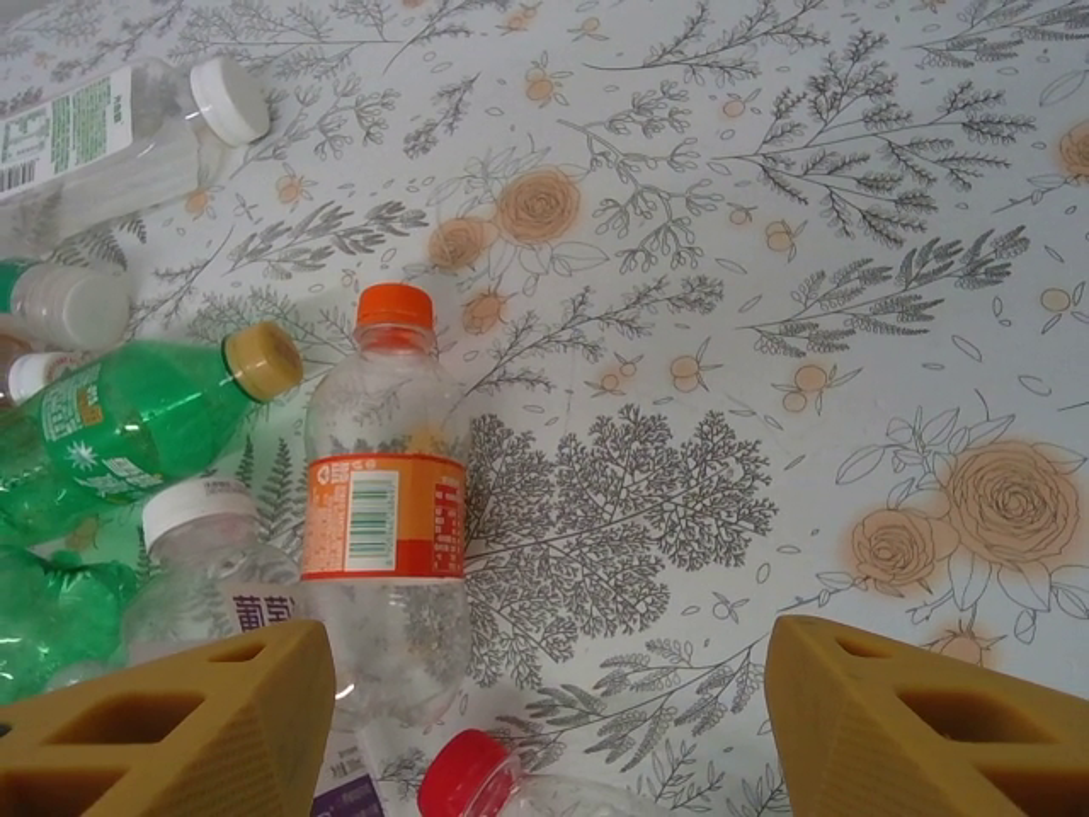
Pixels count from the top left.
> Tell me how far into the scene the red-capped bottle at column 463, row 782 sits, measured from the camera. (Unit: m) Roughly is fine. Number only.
0.21
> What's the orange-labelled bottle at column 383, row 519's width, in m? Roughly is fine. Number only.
0.05
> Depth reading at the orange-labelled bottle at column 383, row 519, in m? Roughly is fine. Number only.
0.22
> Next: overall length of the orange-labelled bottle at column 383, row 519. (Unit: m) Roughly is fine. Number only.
0.16
